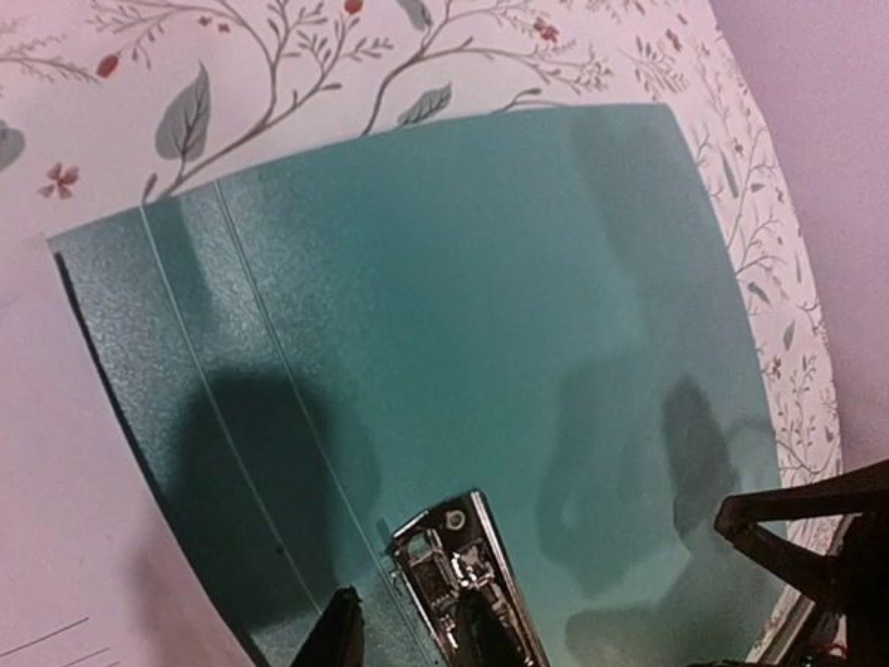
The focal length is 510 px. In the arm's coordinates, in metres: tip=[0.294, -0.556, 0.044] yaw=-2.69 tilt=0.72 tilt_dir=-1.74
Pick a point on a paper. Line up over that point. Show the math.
Paper: at (73, 603)
Going straight down, the gripper lands at: (345, 564)
Gap right in the picture ~ -0.071 m
Gap up in the picture ~ -0.008 m
Picture right, in the arm's axes = (cos(yaw), sin(yaw)) = (cos(-2.69), sin(-2.69)) = (-0.900, -0.436)
Picture up, in the arm's axes = (-sin(yaw), cos(yaw)) = (0.436, -0.900)
Move = gap right * picture right + gap up * picture up = -0.071 * (-0.900, -0.436) + (-0.008) * (0.436, -0.900) = (0.060, 0.038) m
Goal = tip + move = (0.294, -0.556) + (0.060, 0.038) = (0.354, -0.518) m
Length of the move = sqrt(0.060**2 + 0.038**2) = 0.071 m
Lined up to begin with (within 0.02 m)? 0.071 >= 0.02, so no
